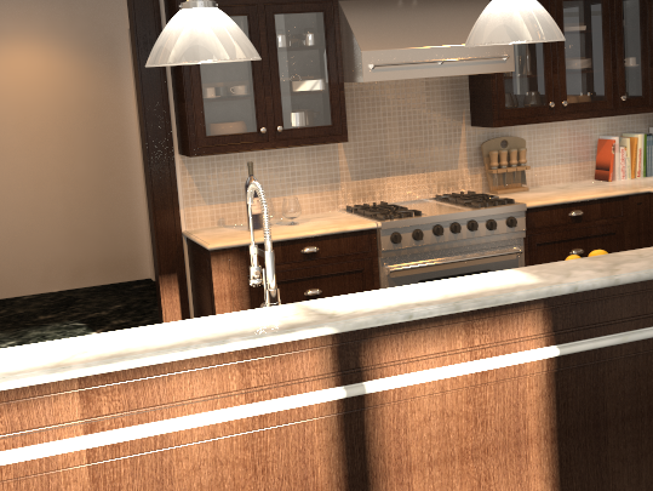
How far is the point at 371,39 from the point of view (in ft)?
19.0

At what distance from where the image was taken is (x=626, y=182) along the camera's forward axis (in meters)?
6.71

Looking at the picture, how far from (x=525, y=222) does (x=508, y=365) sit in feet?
10.2

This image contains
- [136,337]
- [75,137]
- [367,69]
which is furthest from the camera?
[75,137]

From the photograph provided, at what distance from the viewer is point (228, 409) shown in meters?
2.85

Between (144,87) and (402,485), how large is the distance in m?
3.49

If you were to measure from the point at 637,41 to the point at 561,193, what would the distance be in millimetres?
1125

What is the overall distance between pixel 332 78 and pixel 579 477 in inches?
128

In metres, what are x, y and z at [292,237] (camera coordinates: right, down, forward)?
(-0.18, -0.05, 5.69)

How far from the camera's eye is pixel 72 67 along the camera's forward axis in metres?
9.23

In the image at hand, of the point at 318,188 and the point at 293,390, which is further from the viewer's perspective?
the point at 318,188

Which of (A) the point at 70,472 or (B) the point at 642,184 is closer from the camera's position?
(A) the point at 70,472

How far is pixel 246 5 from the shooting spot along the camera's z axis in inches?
227

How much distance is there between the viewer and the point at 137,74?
596cm

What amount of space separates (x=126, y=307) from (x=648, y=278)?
5920 millimetres

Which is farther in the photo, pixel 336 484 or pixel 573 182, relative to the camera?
pixel 573 182

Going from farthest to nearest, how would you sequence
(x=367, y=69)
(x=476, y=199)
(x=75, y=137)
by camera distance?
1. (x=75, y=137)
2. (x=476, y=199)
3. (x=367, y=69)

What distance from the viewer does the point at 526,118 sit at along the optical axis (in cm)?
642

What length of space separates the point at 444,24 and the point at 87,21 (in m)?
4.27

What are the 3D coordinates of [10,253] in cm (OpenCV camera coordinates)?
(-266, 7, 927)

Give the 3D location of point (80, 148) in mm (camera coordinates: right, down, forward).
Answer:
(-2100, -835, 9348)

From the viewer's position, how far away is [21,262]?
30.6 feet

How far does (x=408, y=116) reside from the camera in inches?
255
